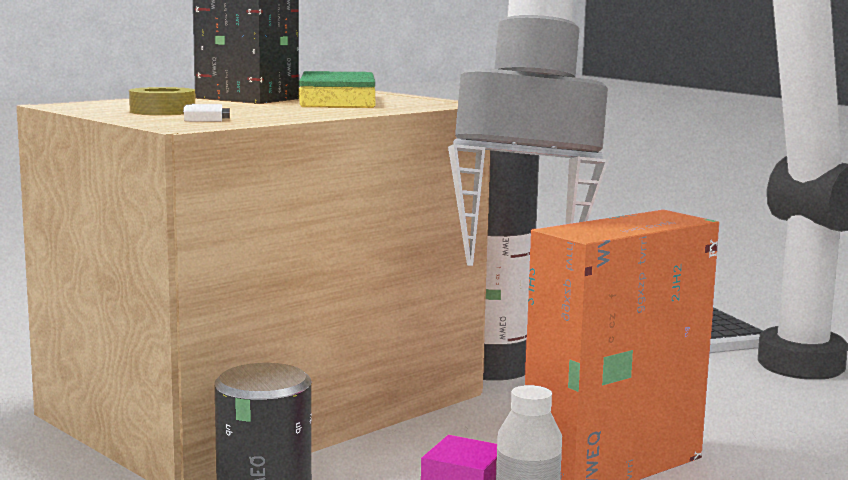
(1) Is the bottle @ (529,438) more than 80 inches from where the picture was taken?
(A) No (B) Yes
Solution: (A) No
(2) How far off is the plug @ (206,113) from the bottle @ (529,438)?
(A) 14.5 inches (B) 31.8 inches (C) 9.8 inches (D) 21.5 inches
Solution: (A) 14.5 inches
(3) Please report the distance between the lens and the box @ (623,339).
(A) 22.9 inches (B) 60.3 inches (C) 97.8 inches (D) 37.2 inches
Solution: (D) 37.2 inches
(4) Is the gap between the camera and the surface at (61,203) smaller than 17 inches?
(A) Yes (B) No
Solution: (B) No
(5) Depth to the plug @ (206,113), please.
(A) 37.6 inches (B) 21.3 inches
Solution: (A) 37.6 inches
